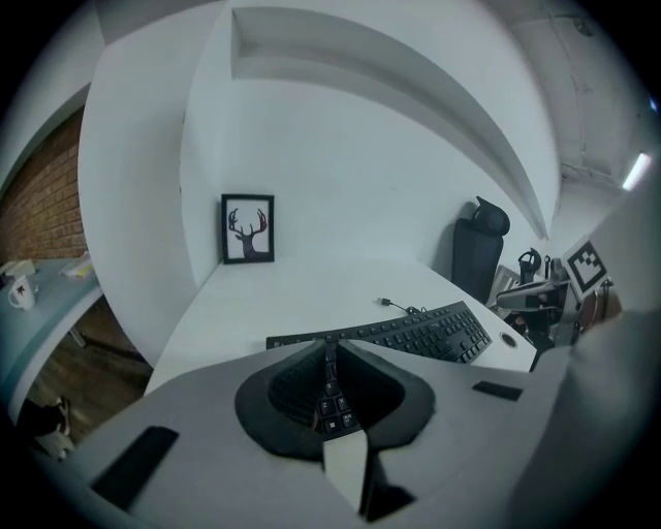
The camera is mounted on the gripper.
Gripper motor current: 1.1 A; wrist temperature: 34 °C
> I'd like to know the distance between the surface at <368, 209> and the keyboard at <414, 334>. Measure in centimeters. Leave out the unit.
43.0
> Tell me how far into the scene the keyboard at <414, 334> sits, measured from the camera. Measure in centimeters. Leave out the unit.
22.9
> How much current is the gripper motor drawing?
The gripper motor is drawing 1.1 A.
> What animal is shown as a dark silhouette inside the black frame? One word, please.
Deer
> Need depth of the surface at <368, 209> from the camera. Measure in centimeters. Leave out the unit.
52.7
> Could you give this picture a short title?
White desk by a curved wall
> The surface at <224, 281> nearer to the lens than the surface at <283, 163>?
yes
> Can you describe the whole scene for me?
A wide, fisheye view shows a white desk against a white wall, with a black keyboard and a framed picture of an antlered animal on it. A black high-backed chair stands to the right, and on the left there is another table with a white mug near a brick wall. Part of the gripper fills the bottom of the view.
